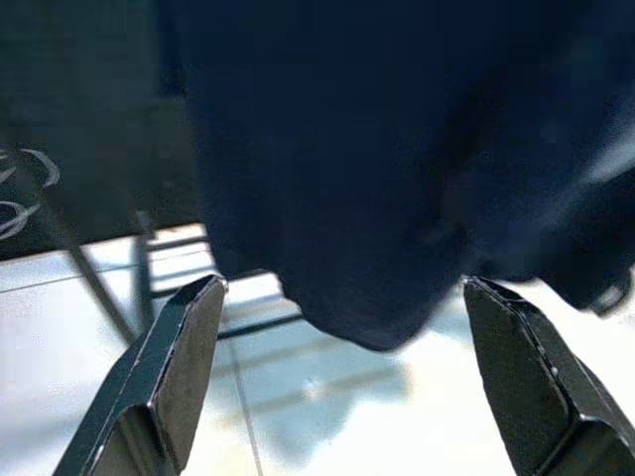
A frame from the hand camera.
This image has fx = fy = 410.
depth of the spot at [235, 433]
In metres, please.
0.729
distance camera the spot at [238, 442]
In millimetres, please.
721
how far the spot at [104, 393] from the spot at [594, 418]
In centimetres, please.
8.2
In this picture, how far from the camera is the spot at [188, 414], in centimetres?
8.1
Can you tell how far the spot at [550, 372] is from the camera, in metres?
0.072
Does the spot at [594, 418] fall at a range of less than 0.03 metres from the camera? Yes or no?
no
